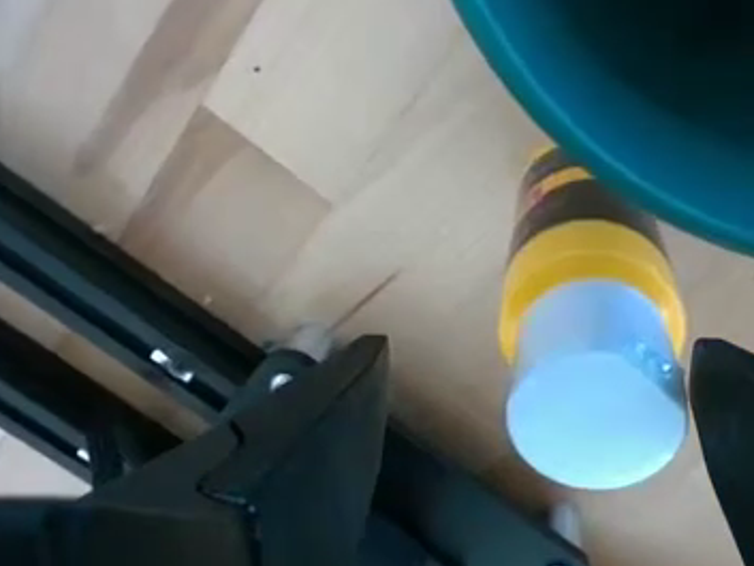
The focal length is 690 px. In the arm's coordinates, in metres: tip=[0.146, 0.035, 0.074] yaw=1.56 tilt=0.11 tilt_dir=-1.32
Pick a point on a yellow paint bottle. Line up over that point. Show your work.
Yellow paint bottle: at (592, 315)
Spot straight below the gripper: (538, 366)
Error right in the picture ≈ 0.008 m
Error up in the picture ≈ 0.008 m
Picture right, in the arm's axes = (cos(yaw), sin(yaw)) = (cos(1.56), sin(1.56)) = (0.011, 1.000)
Picture up, in the arm's axes = (-sin(yaw), cos(yaw)) = (-1.000, 0.011)
Move = error right * picture right + error up * picture up = 0.008 * (0.011, 1.000) + 0.008 * (-1.000, 0.011) = (-0.008, 0.008) m
New position = tip + move = (0.146, 0.035) + (-0.008, 0.008) = (0.138, 0.043) m
Length of the move = sqrt((-0.008)^2 + 0.008^2) = 0.011 m
Already lined up (within 0.02 m)? 0.011 < 0.02, so yes
